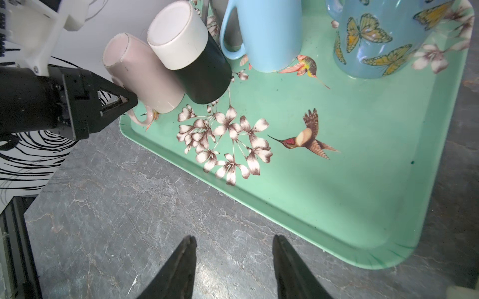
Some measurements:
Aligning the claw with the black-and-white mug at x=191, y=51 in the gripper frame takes 50 millimetres to the left and 94 millimetres up.
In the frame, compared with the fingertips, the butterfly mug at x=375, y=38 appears higher.
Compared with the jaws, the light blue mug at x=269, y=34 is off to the right.
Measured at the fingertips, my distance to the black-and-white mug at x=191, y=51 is 206 millimetres.
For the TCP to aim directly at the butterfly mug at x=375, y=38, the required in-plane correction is 140 millimetres to the right and 103 millimetres up.
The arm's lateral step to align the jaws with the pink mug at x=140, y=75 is 133 millimetres to the left.
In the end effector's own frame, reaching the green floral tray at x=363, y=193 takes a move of 138 millimetres to the right, 32 millimetres down and 74 millimetres forward.
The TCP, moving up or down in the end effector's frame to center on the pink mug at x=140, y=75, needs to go 67 millimetres up.
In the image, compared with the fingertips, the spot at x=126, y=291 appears lower.
